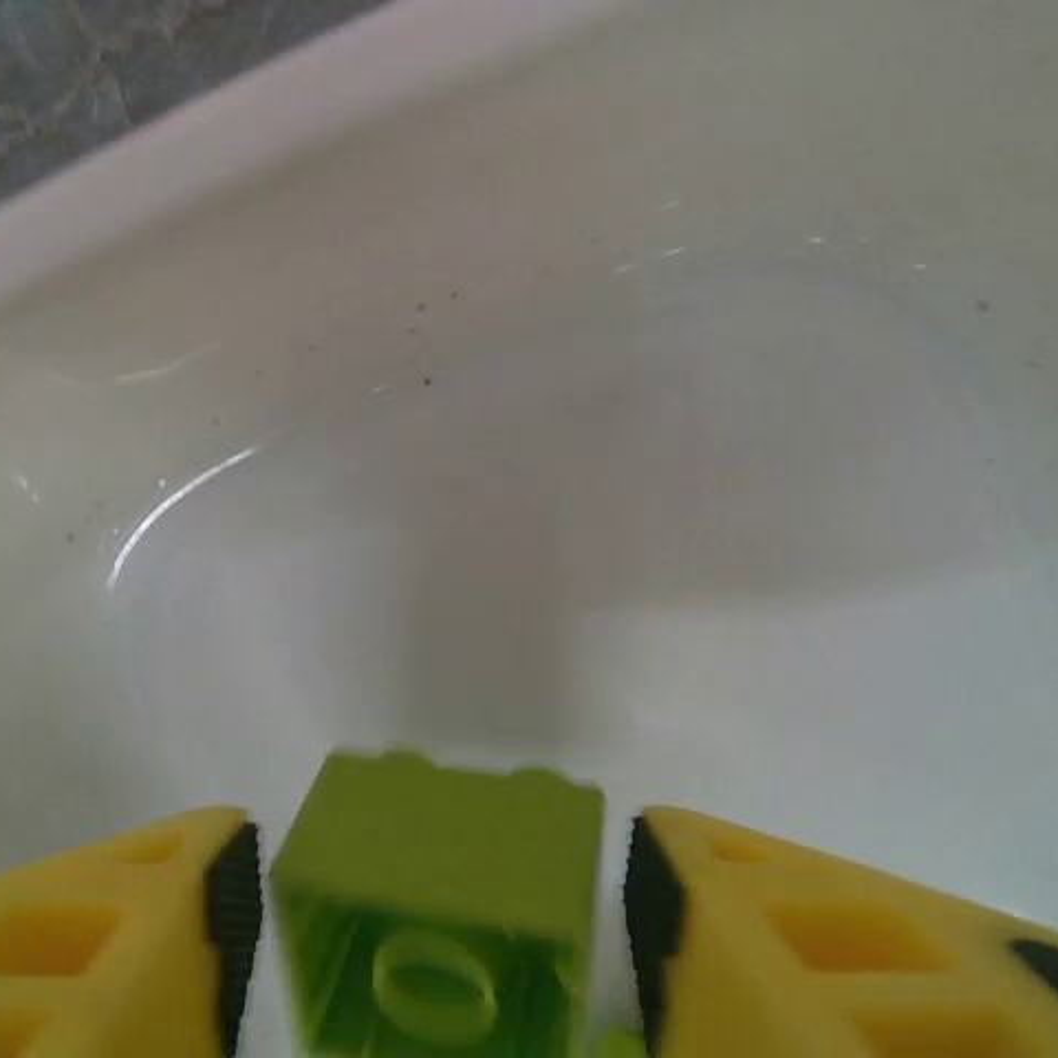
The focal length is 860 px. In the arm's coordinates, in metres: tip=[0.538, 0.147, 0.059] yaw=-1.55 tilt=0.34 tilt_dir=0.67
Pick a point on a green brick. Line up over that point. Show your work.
Green brick: at (433, 913)
Spot straight below the gripper: (444, 845)
Error right in the picture ~ 0.000 m
Error up in the picture ~ -0.005 m
Picture right, in the arm's axes = (cos(yaw), sin(yaw)) = (cos(-1.55), sin(-1.55)) = (0.021, -1.000)
Picture up, in the arm's axes = (-sin(yaw), cos(yaw)) = (1.000, 0.021)
Move = error right * picture right + error up * picture up = 0.000 * (0.021, -1.000) + (-0.005) * (1.000, 0.021) = (-0.005, 0.000) m
New position = tip + move = (0.538, 0.147) + (-0.005, 0.000) = (0.533, 0.147) m
Length of the move = sqrt((-0.005)**2 + 0.000**2) = 0.005 m
Lined up already (within 0.02 m)? 0.005 < 0.02, so yes
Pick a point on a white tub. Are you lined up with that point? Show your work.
White tub: at (653, 309)
Spot straight below the gripper: (444, 845)
Error right in the picture ~ 0.020 m
Error up in the picture ~ 0.058 m
Picture right, in the arm's axes = (cos(yaw), sin(yaw)) = (cos(-1.55), sin(-1.55)) = (0.021, -1.000)
Picture up, in the arm's axes = (-sin(yaw), cos(yaw)) = (1.000, 0.021)
Move = error right * picture right + error up * picture up = 0.020 * (0.021, -1.000) + 0.058 * (1.000, 0.021) = (0.058, -0.019) m
New position = tip + move = (0.538, 0.147) + (0.058, -0.019) = (0.596, 0.128) m
Length of the move = sqrt(0.058**2 + (-0.019)**2) = 0.061 m
Lined up (within 0.02 m)? 0.061 >= 0.02, so no
